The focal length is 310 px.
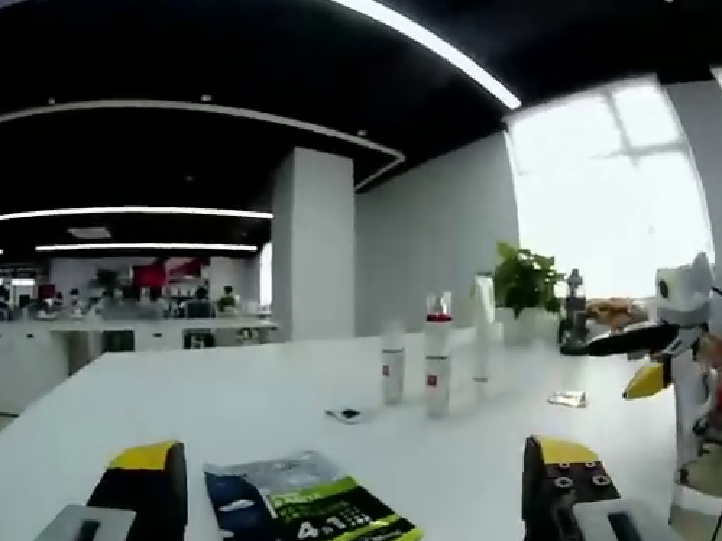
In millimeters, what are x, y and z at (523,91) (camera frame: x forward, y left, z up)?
(2110, -1436, 1623)

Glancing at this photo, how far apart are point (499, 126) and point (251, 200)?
350.3cm

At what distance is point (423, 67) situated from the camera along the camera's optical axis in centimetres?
205.4

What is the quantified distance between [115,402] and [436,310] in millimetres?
567

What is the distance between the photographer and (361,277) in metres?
4.149

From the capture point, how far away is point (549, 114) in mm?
2063

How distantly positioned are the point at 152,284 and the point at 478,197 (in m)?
4.534

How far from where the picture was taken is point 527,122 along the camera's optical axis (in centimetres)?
225.3

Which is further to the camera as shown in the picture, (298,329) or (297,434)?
(298,329)

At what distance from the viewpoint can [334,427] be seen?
0.346 meters

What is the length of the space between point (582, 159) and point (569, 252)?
2.527 ft

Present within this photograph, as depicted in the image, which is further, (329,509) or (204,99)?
(204,99)

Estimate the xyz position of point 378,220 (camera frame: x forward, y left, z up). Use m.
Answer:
(3.935, -0.226, 0.646)

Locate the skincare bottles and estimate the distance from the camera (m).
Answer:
(437, 371), 0.370 m

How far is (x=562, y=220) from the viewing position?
203.2cm

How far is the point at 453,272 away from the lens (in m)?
2.913

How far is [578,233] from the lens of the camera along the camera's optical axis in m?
1.914

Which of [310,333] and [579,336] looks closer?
[579,336]

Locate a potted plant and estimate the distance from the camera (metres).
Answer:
(525,279), 0.963 metres
